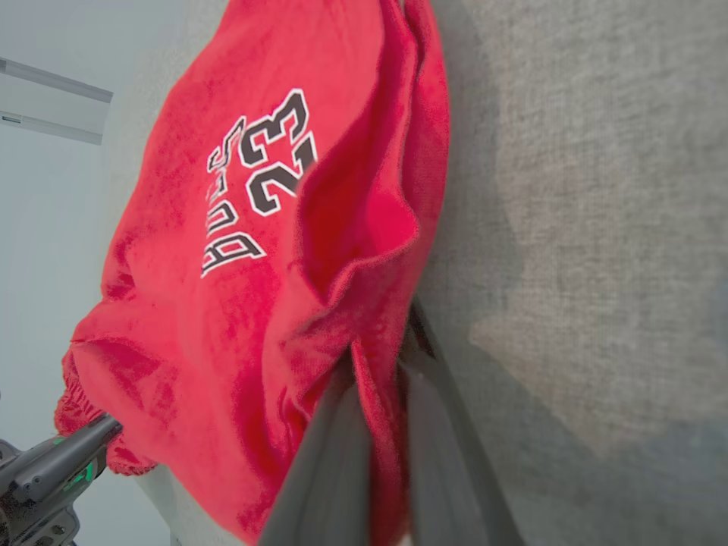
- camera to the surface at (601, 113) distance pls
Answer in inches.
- 2.7 in
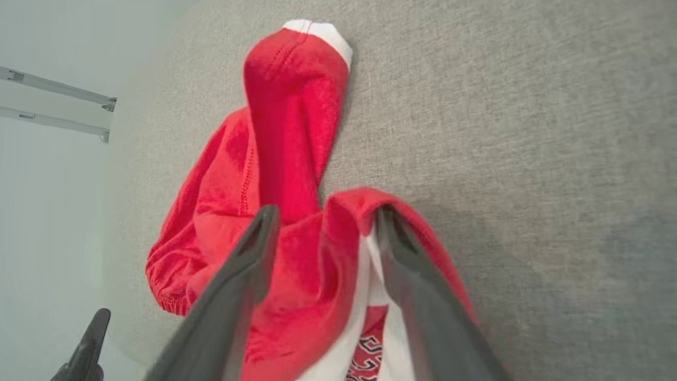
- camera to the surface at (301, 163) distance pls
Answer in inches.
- 7.1 in
